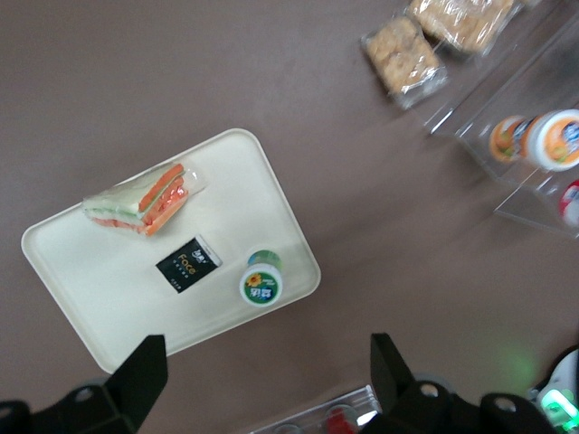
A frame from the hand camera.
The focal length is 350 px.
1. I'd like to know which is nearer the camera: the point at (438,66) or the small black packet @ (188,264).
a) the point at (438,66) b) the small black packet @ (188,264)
a)
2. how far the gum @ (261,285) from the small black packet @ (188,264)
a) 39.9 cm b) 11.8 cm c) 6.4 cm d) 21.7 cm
b)
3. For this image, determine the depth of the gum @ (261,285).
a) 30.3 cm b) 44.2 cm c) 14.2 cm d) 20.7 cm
b)
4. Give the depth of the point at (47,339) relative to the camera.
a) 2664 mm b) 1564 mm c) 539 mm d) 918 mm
c)
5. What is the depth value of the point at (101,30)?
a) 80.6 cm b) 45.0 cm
b)
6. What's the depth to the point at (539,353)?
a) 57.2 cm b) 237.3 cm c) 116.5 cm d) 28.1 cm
a)
